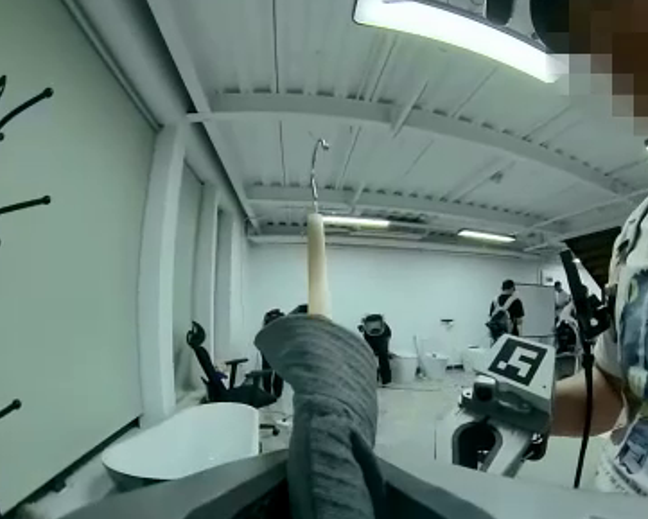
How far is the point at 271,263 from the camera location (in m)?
4.037

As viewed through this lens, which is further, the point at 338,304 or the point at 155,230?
the point at 338,304

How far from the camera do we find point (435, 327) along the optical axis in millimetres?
4072

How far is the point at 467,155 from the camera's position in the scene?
2.504 metres

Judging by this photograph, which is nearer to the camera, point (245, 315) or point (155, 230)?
point (155, 230)

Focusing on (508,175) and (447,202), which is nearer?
(508,175)

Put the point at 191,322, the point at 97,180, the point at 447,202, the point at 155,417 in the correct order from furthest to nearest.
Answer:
the point at 447,202, the point at 191,322, the point at 155,417, the point at 97,180

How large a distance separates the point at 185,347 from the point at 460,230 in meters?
3.867

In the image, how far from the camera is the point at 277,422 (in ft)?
7.868

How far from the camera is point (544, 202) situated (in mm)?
3083

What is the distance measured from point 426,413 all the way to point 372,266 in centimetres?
230.5

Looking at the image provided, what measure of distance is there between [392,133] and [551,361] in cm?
210.2

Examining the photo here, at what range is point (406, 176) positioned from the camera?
3.048 metres

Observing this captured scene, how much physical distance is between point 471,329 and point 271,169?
387.4 cm

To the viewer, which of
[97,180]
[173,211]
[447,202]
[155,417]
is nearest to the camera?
[97,180]

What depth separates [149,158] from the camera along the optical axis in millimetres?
1671

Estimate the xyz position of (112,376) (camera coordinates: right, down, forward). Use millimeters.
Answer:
(-1177, 584, 1179)

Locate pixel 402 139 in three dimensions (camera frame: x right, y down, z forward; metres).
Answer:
(0.700, -1.112, 2.399)

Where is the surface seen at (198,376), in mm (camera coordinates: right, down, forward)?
(-1208, 1064, 2271)

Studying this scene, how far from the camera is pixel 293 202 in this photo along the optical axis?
3.358 meters

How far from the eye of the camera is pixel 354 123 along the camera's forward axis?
197.8cm

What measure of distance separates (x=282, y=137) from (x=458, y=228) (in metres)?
2.885

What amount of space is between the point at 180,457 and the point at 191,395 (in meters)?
1.059
